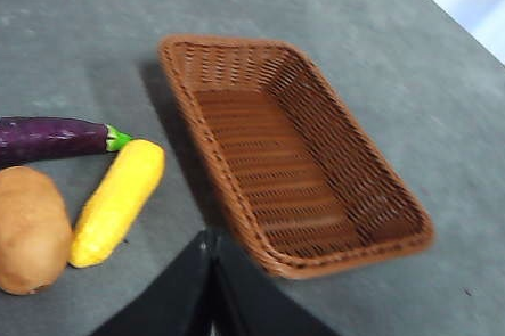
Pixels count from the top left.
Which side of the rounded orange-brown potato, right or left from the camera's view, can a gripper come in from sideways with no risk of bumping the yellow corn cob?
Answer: Left
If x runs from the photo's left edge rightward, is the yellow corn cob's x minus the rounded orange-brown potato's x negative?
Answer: No
